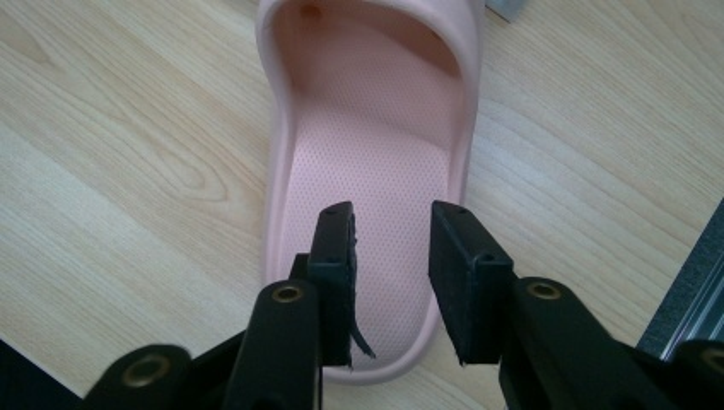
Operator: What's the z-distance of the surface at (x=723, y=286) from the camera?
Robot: Approx. 85.6 cm.
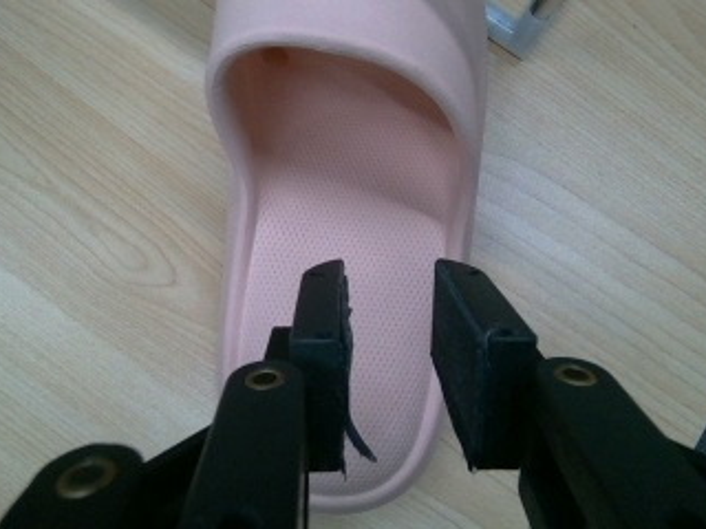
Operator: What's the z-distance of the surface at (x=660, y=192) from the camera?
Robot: Approx. 21.3 cm.
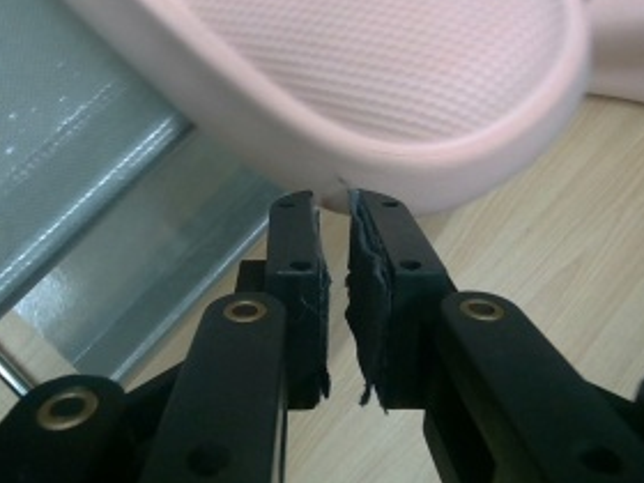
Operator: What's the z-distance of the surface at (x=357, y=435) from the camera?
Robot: Approx. 29.7 cm.
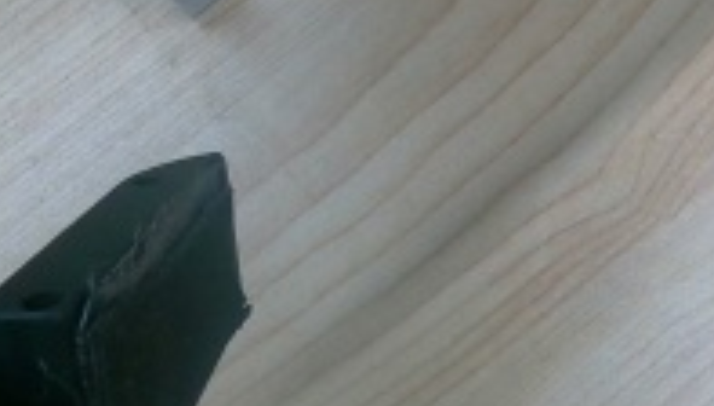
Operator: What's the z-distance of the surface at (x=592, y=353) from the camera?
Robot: Approx. 17.3 cm.
